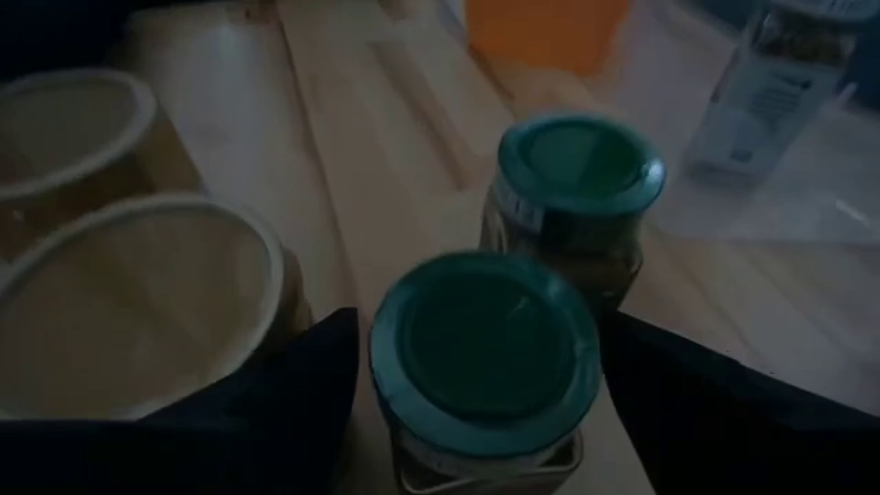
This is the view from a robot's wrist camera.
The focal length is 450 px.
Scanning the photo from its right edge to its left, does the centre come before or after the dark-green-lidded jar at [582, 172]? After.
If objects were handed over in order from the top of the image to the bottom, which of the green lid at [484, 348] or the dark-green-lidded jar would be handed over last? The green lid.
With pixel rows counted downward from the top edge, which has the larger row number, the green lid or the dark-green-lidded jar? The green lid.
